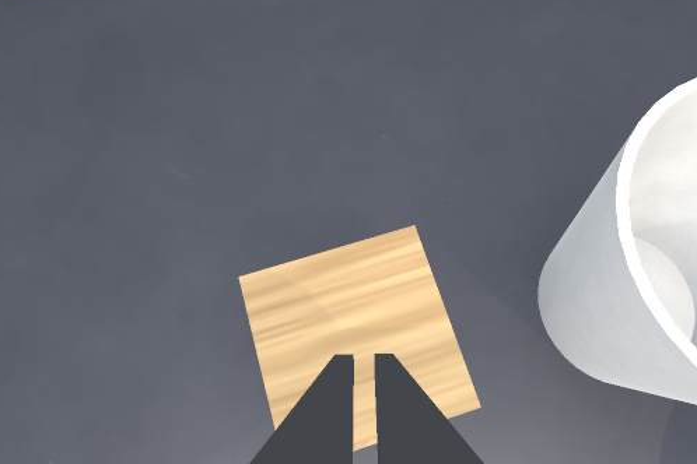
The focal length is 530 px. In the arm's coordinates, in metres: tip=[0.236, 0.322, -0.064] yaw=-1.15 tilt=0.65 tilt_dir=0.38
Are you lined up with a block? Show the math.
Block: pixel (360, 320)
Spot straight below the gripper: (363, 362)
Offset right in the image ≈ 0.000 m
Offset up in the image ≈ 0.011 m
Image right, in the arm's axes = (cos(yaw), sin(yaw)) = (cos(-1.15), sin(-1.15)) = (0.408, -0.913)
Image up, in the arm's axes = (-sin(yaw), cos(yaw)) = (0.913, 0.408)
Move = offset right × image right + offset up × image up = 0.000 × (0.408, -0.913) + 0.011 × (0.913, 0.408) = (0.010, 0.004) m
Target = tip + move = (0.236, 0.322) + (0.010, 0.004) = (0.246, 0.326) m
Distance to move = √(0.010² + 0.004²) = 0.011 m
Lined up (within 0.02 m)? 0.011 < 0.02, so yes
